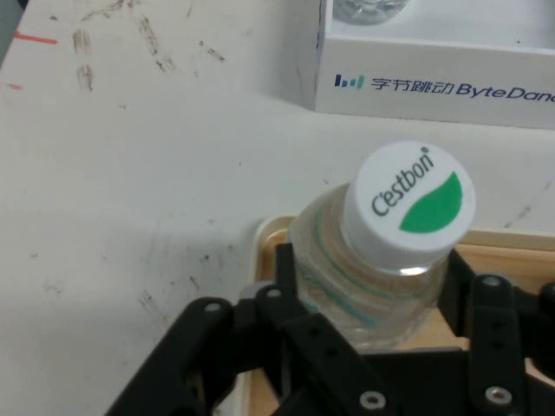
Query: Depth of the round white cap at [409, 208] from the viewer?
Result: about 14.0 cm
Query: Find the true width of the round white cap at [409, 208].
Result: about 3.2 cm
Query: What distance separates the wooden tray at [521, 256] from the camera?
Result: about 32.9 cm
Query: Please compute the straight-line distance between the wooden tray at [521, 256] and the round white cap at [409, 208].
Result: about 22.4 cm
